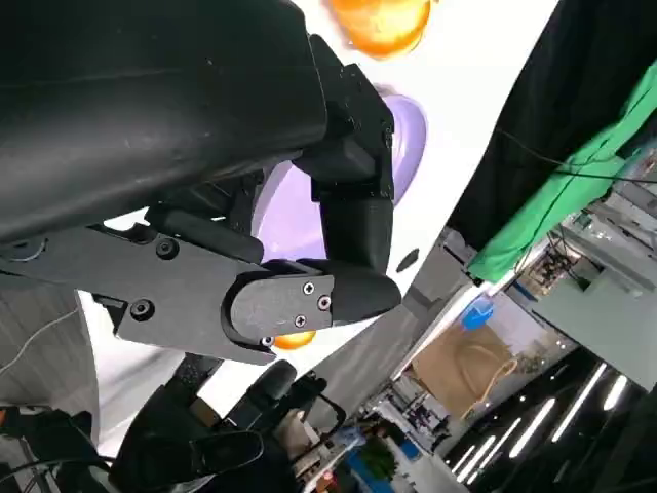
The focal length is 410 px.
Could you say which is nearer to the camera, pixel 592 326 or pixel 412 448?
pixel 592 326

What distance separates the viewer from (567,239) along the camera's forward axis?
1.324 m

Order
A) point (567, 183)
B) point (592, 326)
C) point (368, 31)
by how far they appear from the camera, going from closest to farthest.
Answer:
point (368, 31)
point (567, 183)
point (592, 326)

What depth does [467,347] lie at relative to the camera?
4.175 ft

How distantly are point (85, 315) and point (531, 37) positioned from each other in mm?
510

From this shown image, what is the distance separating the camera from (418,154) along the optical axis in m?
0.386

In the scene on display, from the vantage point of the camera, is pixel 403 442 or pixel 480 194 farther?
pixel 403 442

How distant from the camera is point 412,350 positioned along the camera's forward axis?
47.45 inches

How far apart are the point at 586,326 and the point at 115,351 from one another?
122.2cm

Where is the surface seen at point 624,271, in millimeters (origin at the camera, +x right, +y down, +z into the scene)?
(901, 74, 1240)

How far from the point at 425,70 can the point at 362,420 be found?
16.013 ft

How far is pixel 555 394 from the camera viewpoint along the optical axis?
4.654 meters

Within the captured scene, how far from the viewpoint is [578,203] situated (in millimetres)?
1054

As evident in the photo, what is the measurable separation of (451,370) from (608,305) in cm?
50.1

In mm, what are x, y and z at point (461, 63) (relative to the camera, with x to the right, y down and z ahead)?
(120, -175, 379)

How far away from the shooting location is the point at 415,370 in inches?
52.67

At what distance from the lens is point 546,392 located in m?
4.899

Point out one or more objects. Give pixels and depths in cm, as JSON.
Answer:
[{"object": "bun", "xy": [381, 22], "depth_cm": 22.0}, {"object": "plate", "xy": [406, 144], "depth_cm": 37.4}]
